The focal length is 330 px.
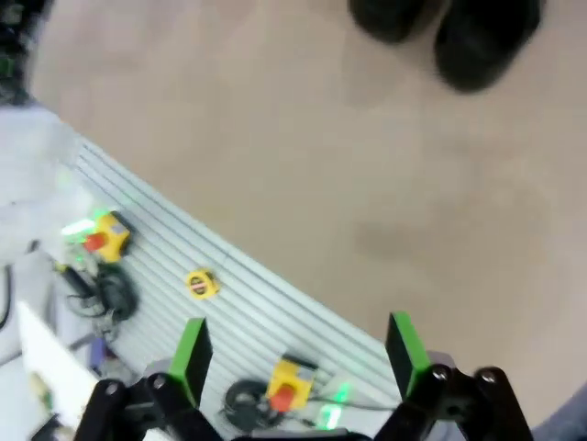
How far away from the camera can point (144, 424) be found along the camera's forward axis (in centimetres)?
9.2

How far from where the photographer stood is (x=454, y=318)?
1.187 ft

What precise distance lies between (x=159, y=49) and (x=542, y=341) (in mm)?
658

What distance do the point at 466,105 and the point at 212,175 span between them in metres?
0.316

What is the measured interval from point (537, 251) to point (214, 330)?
602 millimetres

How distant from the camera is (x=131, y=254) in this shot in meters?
0.695

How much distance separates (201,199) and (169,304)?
0.364m

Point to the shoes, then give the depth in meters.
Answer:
[445, 32], 0.233 meters

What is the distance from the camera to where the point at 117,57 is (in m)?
0.427

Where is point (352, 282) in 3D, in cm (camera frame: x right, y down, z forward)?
(7.2, 6.8, 39.3)

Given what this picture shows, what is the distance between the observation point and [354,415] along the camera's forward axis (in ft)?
1.826

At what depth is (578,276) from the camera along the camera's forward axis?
0.294 metres

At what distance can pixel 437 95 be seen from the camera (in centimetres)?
31.0

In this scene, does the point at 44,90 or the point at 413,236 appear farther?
the point at 44,90

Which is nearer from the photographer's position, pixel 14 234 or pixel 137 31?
pixel 137 31

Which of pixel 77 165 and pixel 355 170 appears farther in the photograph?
pixel 77 165

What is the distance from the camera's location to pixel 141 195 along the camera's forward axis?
645 millimetres

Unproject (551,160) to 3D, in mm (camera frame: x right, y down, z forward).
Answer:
(284, -72, 281)
